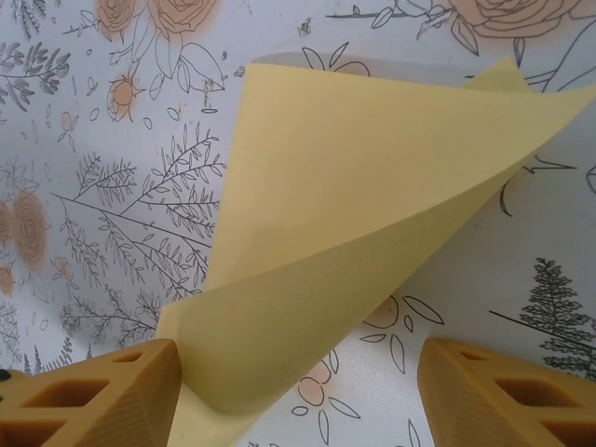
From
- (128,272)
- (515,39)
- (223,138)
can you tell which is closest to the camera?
(515,39)

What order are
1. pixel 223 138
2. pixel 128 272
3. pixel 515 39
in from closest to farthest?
pixel 515 39
pixel 223 138
pixel 128 272

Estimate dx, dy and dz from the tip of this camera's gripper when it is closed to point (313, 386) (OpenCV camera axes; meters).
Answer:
(0.004, 0.017, 0.020)

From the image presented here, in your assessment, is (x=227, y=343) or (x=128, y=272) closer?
(x=227, y=343)

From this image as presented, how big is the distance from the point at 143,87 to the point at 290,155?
0.258ft

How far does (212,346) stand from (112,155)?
0.109 meters

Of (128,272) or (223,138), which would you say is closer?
(223,138)

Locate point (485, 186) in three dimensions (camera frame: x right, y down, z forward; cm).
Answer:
(4.1, -0.8, 8.0)

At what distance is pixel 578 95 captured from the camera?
7.2 centimetres

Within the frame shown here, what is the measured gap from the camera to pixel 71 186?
183mm

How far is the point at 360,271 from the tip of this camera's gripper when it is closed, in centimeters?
2.7

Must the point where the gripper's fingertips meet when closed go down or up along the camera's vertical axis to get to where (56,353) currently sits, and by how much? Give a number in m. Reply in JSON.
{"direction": "down", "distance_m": 0.041}

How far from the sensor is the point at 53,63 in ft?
0.597

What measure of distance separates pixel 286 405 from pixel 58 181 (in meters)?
0.162

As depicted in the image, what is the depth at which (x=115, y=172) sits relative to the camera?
6.35 inches

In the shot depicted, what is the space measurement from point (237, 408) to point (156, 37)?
0.435ft

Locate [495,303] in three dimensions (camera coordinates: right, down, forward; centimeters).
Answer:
(4.5, 1.9, 8.4)

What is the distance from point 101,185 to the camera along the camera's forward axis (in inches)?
6.62

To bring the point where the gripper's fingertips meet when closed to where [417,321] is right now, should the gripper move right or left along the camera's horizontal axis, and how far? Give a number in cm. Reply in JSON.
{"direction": "right", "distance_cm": 3.0}

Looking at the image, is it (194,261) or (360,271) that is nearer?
(360,271)

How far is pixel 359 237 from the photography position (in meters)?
0.095

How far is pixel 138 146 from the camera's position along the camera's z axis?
150 millimetres

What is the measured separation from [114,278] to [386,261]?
13.4 centimetres

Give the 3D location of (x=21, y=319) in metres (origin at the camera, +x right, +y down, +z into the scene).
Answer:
(-0.177, 0.062, 0.233)

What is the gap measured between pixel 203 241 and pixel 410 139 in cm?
8.2

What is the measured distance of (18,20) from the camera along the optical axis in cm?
19.7

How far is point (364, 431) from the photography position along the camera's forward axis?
0.346 ft
